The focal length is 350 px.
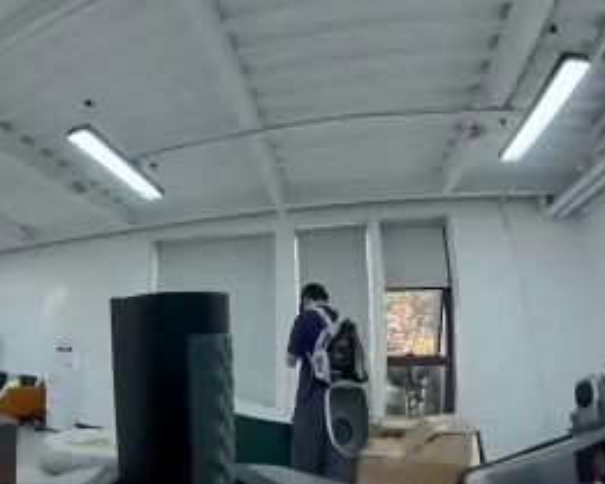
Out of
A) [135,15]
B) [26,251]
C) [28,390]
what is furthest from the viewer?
[26,251]

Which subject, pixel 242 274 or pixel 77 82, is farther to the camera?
pixel 242 274

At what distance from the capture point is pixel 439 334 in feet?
12.579

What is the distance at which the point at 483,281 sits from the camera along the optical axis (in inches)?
148.05

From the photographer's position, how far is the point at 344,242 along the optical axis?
13.457 ft

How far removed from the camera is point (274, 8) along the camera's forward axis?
1789mm

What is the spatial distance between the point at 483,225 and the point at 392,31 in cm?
255.0

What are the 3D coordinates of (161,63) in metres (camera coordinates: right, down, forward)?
(-0.809, -1.165, 2.003)

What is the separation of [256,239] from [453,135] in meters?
2.269

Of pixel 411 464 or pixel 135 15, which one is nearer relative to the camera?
pixel 135 15

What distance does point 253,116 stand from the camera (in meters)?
2.435

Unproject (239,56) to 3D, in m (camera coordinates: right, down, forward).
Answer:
(-0.323, -1.159, 2.082)

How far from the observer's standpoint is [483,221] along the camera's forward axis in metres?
3.936

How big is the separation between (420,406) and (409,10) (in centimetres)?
351.3

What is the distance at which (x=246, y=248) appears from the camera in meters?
4.077

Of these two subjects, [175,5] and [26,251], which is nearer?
[175,5]

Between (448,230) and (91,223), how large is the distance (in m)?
4.311

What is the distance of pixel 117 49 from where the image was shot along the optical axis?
180.3cm

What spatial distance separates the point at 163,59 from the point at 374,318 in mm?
3054

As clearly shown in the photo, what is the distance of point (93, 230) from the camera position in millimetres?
4007

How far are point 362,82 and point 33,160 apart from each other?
267.9 cm

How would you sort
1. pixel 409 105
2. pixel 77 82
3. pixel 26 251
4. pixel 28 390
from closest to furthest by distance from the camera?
pixel 77 82 < pixel 409 105 < pixel 28 390 < pixel 26 251

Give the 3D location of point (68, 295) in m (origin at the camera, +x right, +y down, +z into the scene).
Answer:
(-3.074, 0.655, 3.876)
